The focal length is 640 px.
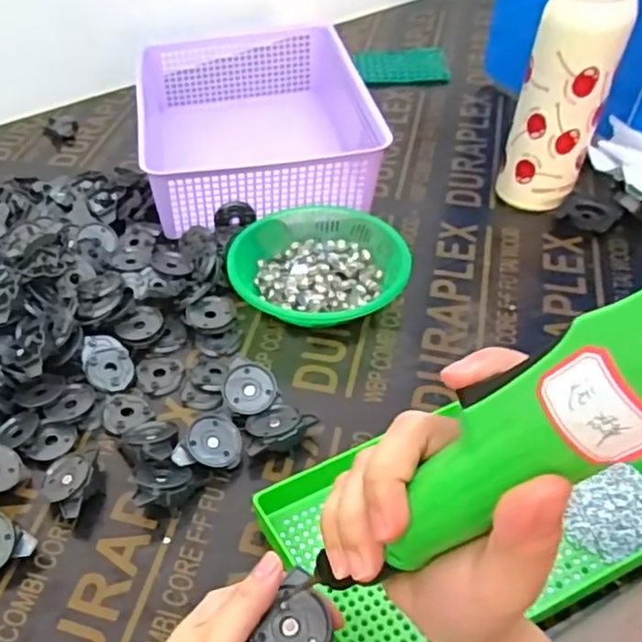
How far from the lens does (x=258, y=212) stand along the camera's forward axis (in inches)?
27.06

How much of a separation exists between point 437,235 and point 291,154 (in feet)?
0.752

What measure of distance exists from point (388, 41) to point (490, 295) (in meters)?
0.595

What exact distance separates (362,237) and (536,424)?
1.532 ft

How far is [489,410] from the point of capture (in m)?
0.223

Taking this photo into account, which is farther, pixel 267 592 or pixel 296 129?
pixel 296 129

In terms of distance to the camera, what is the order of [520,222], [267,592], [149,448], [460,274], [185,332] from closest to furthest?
1. [267,592]
2. [149,448]
3. [185,332]
4. [460,274]
5. [520,222]

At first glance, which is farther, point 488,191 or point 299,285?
point 488,191

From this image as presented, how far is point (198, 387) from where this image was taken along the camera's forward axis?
53.1cm

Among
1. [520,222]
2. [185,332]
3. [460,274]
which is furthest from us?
[520,222]

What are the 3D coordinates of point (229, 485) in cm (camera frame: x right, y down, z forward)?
(-6.9, 12.4, 46.6)

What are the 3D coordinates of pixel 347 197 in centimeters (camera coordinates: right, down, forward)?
(2.2, -12.4, 69.3)

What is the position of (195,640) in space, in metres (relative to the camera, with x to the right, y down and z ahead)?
(-0.062, 0.159, 0.298)

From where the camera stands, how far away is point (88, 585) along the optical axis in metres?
0.401

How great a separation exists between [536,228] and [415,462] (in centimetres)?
53.1

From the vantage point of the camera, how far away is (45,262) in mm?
574

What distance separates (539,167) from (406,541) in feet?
1.783

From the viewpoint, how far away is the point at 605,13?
61.5 centimetres

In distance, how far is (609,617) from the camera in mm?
409

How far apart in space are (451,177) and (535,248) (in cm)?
14.3

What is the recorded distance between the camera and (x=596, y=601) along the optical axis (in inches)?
16.52

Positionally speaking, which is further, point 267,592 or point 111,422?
point 111,422

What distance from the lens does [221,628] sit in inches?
11.87
